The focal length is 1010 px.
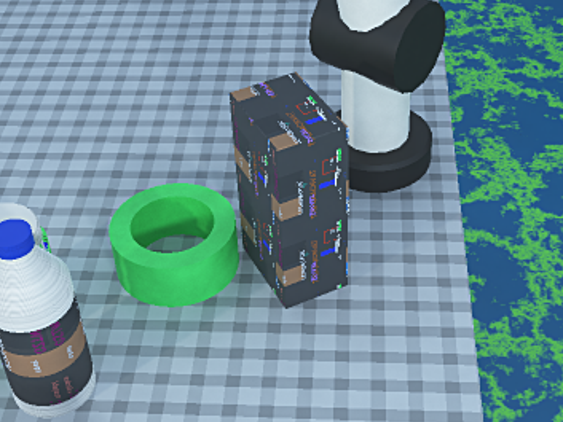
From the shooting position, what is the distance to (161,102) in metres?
1.13

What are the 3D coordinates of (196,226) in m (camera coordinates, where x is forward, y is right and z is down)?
(0.949, -0.080, 0.015)

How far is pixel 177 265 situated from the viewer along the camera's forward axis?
86.0 cm

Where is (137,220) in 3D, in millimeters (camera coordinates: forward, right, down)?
(920, -131, 9)

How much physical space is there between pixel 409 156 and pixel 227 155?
19.4cm

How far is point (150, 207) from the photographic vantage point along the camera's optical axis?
0.93 metres

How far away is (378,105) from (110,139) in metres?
0.30

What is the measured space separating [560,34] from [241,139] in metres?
2.21

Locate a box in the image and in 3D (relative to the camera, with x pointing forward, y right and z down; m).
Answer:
(292, 187), at (0.796, 0.009, -0.019)

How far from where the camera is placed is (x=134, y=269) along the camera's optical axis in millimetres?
870

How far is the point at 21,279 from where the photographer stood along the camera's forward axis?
72.1cm

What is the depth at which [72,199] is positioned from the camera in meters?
1.01

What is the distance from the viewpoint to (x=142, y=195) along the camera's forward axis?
36.69 inches

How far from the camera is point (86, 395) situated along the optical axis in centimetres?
81.3

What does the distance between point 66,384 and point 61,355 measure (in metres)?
0.03
